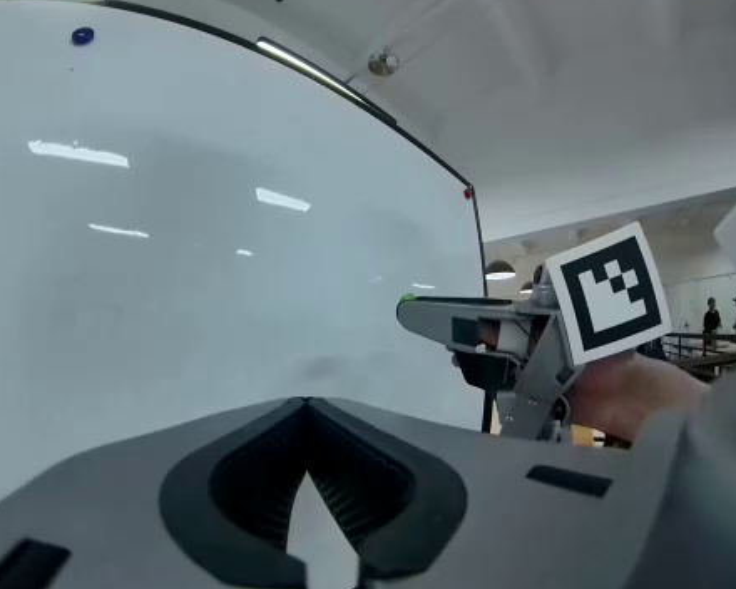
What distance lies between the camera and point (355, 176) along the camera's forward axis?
36.3 centimetres

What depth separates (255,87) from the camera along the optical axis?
252mm

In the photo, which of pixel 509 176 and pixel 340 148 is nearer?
pixel 340 148

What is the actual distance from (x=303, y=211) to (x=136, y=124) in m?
0.21

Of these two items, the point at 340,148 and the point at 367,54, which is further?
the point at 367,54

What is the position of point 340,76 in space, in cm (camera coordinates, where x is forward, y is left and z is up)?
(176.0, 15.5, 190.6)

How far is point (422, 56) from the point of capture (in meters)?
1.75

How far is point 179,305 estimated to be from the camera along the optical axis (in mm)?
187

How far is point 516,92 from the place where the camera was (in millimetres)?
2060

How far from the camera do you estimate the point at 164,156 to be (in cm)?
17.7

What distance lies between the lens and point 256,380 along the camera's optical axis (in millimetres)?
233

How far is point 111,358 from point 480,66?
3068 millimetres

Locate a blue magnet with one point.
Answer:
(84, 39)

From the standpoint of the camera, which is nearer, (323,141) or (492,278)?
(323,141)

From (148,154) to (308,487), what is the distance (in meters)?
0.41

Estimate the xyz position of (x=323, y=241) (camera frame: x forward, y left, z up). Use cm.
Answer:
(30.9, 5.5, 6.6)

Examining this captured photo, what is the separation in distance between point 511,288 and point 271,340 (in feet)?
24.41

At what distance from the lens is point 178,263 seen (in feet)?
0.61
